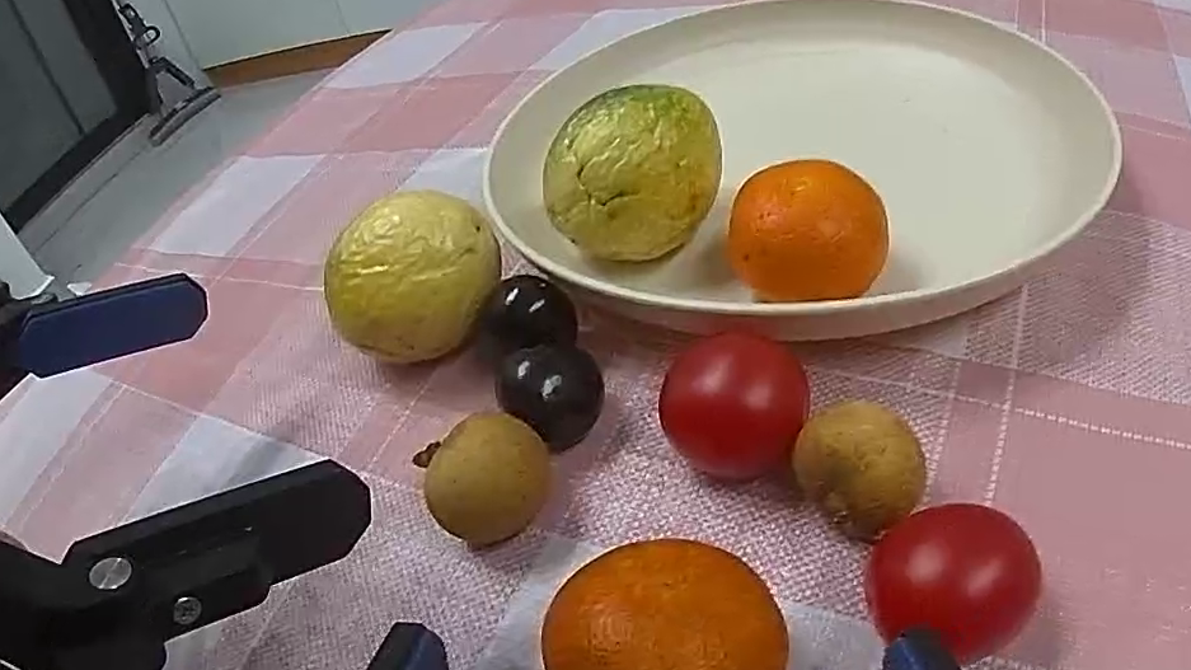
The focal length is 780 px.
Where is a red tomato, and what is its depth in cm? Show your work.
Location: (735, 392)
Edges: (709, 475), (756, 336)
Size in pixels = sqrt((756 - 709)^2 + (475 - 336)^2) = 147 px
Real size ≈ 3.0 cm
Depth = focal length * real size / size in pixels = 780 * 3.0 / 147 = 15.9 cm
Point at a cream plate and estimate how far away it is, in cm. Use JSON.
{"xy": [989, 151], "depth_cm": 22.3}
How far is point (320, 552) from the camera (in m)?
0.126
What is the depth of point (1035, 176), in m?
0.209
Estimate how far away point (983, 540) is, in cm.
12.0
